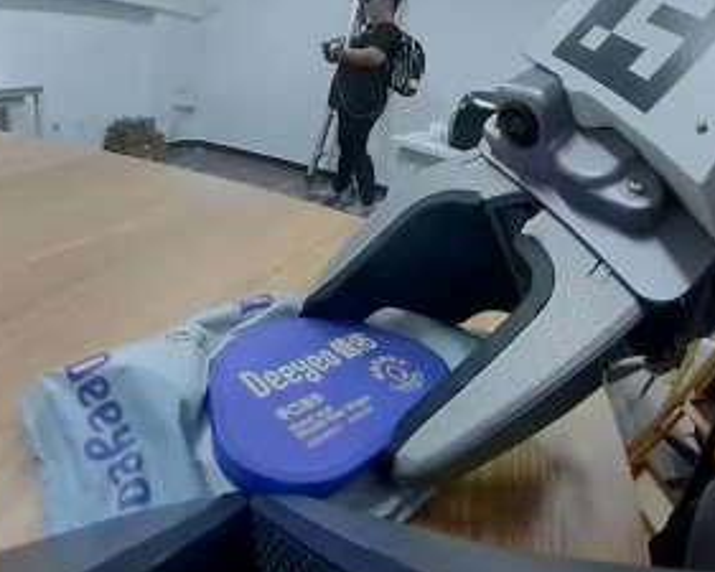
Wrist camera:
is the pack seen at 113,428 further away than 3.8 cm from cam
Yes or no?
yes

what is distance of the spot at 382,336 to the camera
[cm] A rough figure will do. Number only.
17

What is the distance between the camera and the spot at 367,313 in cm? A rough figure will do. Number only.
18

